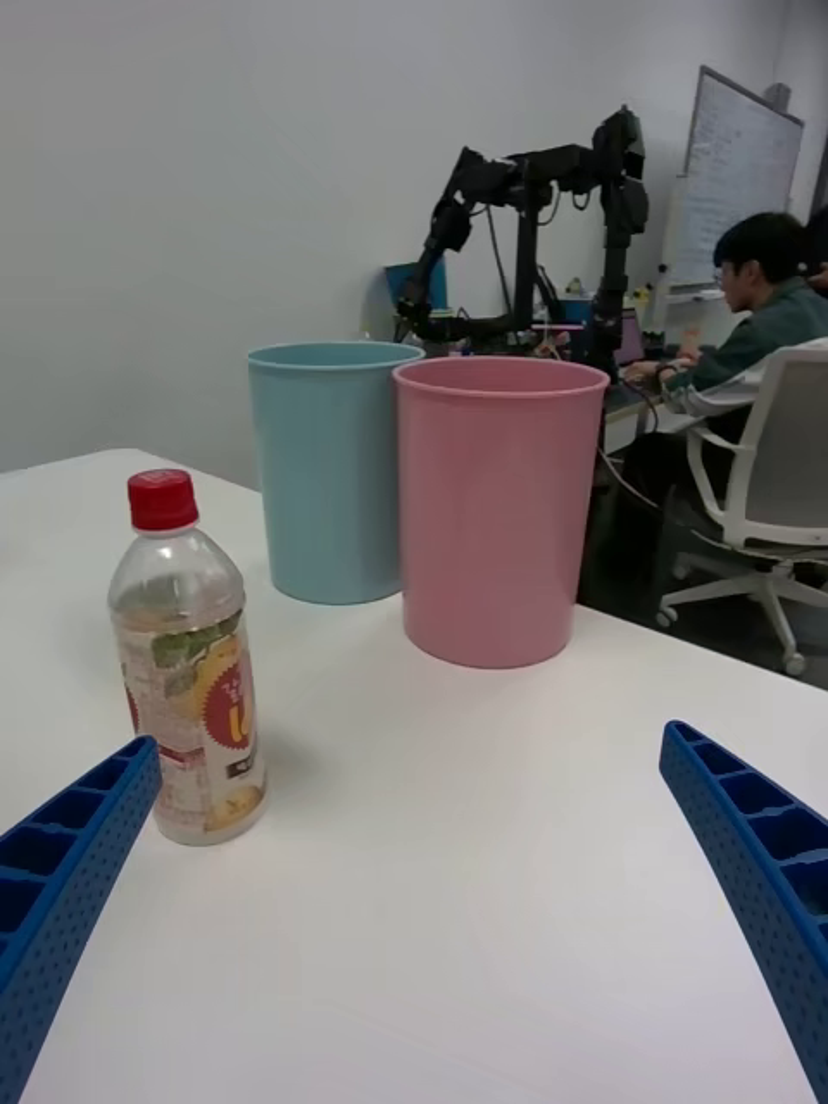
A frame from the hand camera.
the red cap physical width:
1.2 inches
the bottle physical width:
2.5 inches
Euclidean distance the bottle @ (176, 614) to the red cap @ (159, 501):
2.2 inches
